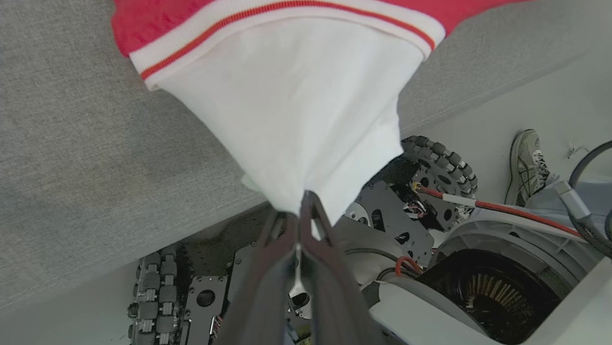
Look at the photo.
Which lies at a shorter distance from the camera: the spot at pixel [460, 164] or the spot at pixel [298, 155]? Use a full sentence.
Of the spot at pixel [298, 155] and the spot at pixel [460, 164], the one nearer the lens is the spot at pixel [298, 155].
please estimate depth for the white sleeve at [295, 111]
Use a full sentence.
From the lens, the white sleeve at [295, 111] is about 13 cm away.
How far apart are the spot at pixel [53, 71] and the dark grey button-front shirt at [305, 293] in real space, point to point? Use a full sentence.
I can't answer that: there isn't a dark grey button-front shirt in the photo.
